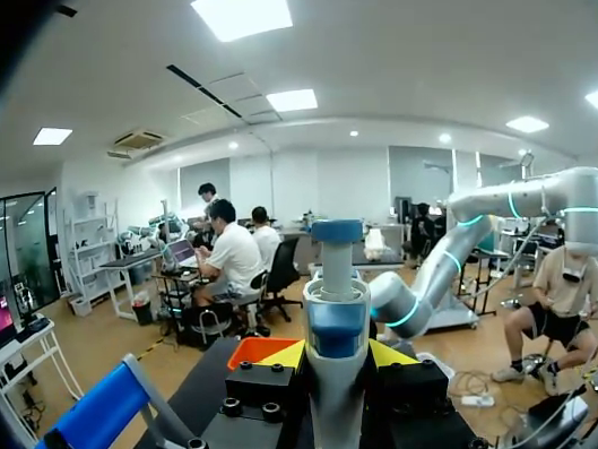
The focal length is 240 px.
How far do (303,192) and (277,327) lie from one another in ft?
11.36

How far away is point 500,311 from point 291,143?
4661 mm

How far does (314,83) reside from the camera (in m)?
2.46

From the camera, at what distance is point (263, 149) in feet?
16.98

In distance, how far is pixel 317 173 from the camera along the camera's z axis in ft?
17.17

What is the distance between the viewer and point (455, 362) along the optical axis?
4.377 ft

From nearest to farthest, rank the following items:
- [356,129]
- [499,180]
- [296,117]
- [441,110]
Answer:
[441,110], [296,117], [356,129], [499,180]

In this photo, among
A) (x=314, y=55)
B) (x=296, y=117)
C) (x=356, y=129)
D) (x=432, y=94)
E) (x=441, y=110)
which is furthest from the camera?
(x=356, y=129)

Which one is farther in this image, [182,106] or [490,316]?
[182,106]

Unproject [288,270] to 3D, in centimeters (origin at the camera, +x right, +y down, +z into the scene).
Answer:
(-11.4, 49.8, 256.6)

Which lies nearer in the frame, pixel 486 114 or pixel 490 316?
pixel 490 316

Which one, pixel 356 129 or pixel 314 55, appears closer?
pixel 314 55

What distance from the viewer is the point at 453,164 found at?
4.78 metres

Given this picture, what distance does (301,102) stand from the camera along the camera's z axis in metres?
2.91

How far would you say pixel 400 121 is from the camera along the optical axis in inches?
133.58

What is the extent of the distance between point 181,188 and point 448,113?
623.6 centimetres

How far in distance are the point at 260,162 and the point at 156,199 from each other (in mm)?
2847

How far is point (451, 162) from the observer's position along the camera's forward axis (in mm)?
4787

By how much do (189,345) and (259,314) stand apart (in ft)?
2.98

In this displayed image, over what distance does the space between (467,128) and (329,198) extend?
320.2 cm

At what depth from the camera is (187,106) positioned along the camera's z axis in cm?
262.3

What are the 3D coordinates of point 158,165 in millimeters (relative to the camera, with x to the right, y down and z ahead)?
(-3420, -1491, 4994)

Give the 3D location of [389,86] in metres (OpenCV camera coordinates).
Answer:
(1.009, -1.717, 2.424)
